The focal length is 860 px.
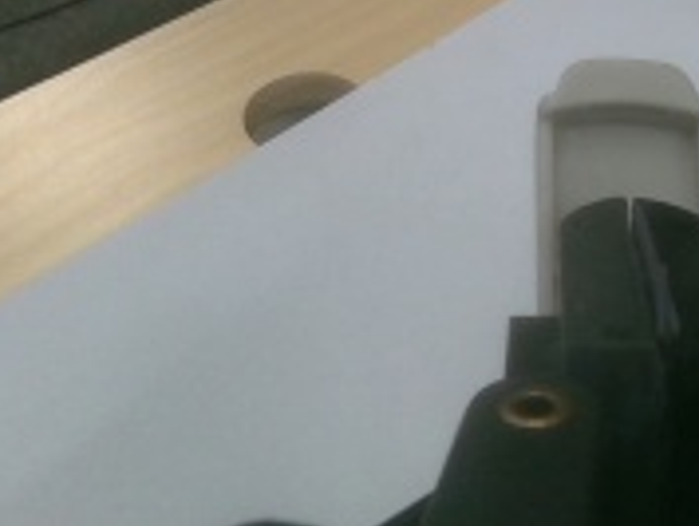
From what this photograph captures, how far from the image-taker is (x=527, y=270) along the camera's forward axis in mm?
273

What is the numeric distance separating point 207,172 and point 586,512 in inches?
11.49

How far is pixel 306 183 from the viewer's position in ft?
0.99

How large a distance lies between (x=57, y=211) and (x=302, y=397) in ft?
0.43

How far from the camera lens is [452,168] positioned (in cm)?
30.2

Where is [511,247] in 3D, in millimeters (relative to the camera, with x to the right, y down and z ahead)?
(54, -5, 279)

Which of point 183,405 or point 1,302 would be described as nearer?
point 183,405

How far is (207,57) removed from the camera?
37.7 cm

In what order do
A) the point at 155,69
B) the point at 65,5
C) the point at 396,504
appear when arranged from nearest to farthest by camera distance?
1. the point at 396,504
2. the point at 155,69
3. the point at 65,5

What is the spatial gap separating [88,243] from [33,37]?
123.6cm

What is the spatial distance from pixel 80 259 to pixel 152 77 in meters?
0.11

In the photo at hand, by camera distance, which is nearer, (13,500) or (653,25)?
(13,500)

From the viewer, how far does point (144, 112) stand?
0.36 meters

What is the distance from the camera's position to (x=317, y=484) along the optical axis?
0.24m

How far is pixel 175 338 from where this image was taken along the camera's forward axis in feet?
0.88

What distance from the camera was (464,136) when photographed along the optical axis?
1.023 feet

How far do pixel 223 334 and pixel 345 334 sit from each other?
0.116 feet

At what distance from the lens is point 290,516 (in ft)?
0.76

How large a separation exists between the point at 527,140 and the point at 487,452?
0.26 metres

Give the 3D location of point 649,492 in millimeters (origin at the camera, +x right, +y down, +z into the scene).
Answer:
(28, 21, 77)

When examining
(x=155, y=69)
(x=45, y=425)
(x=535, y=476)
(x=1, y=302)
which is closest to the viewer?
(x=535, y=476)

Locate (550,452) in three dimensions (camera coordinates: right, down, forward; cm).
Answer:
(1.6, 1.5, 6.6)

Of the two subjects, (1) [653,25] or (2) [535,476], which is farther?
(1) [653,25]
